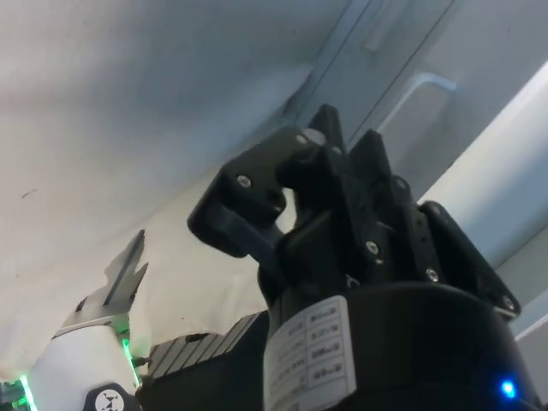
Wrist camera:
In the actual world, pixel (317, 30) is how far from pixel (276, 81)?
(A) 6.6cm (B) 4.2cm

A

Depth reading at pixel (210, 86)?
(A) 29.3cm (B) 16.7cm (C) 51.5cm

C

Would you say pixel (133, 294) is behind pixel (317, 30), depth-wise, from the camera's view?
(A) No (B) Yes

B

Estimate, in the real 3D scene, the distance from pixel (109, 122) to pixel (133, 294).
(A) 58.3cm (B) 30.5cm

B

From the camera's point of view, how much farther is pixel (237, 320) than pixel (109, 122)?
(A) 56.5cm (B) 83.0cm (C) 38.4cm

A

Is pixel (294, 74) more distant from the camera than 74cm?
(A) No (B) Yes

A

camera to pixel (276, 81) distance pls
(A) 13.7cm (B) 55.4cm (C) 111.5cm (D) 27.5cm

B

